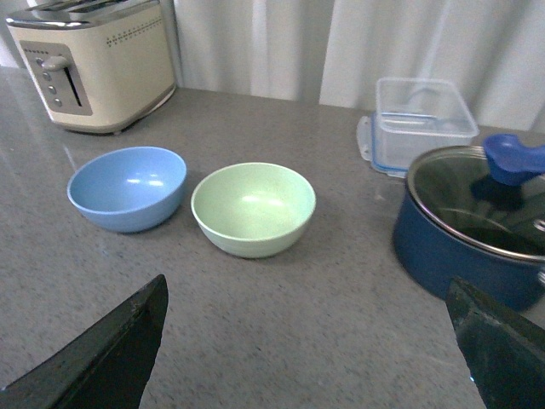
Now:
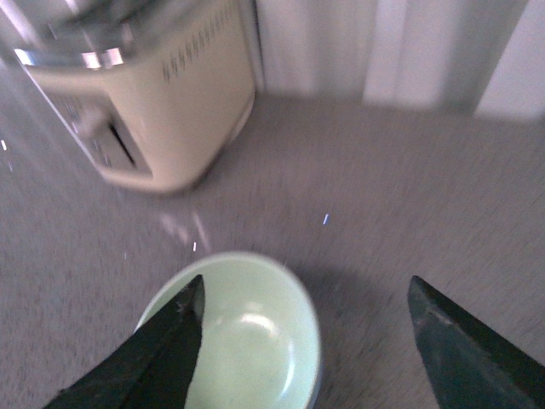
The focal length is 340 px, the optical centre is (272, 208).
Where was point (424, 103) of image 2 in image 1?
[287, 98]
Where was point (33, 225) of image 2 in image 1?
out of view
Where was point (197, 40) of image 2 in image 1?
[131, 31]
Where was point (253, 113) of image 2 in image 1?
[172, 99]
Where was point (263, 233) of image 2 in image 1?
hidden
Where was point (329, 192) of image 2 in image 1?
[215, 136]
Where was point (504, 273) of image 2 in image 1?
[309, 168]
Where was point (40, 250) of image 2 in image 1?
out of view
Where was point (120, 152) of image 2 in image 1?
[71, 92]
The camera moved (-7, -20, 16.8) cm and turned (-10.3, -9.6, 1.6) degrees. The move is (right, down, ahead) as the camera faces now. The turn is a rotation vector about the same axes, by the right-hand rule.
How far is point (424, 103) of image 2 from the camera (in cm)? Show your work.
In image 1: (287, 98)
Lens distortion: small
Corrected for the turn = (287, 98) rotated by (10.3, 9.6, -1.6) degrees = (344, 21)
Parallax in y = 21 - 103 = -82 px
Pixels from centre = 21 - 208 = -187 px
Depth = (focal length * move down - pixels from centre * move ahead) / parallax = (340 * (-20) - (-187) * 16.8) / (-82) = (-6800 - (-3141.6)) / (-82) = -3658.4 / (-82) = 44.6 cm
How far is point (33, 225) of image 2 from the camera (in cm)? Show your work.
In image 1: out of view, so can't triangulate
Depth ≈ 40.6 cm
